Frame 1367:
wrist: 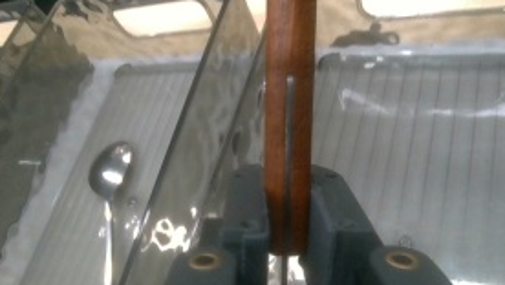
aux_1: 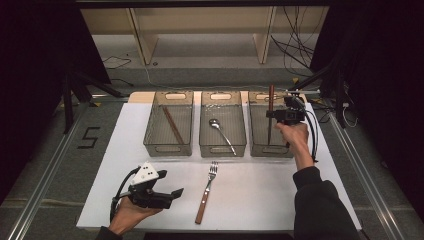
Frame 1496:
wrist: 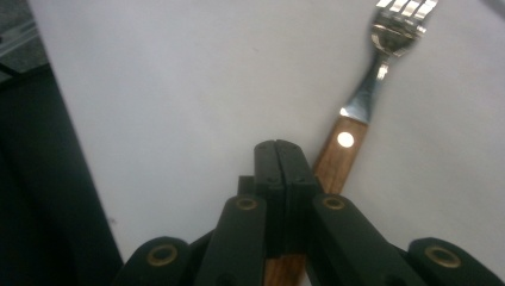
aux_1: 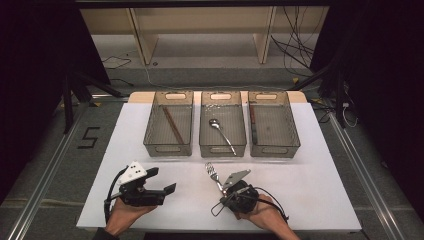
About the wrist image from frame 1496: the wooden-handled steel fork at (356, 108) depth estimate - 121 millimeters
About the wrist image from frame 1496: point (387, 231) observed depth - 105 millimeters
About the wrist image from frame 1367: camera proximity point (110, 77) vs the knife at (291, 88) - the knife at (291, 88)
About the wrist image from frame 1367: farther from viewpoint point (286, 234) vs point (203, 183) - point (203, 183)
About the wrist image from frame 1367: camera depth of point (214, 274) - 65 millimeters
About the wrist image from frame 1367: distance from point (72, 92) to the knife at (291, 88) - 280 millimeters
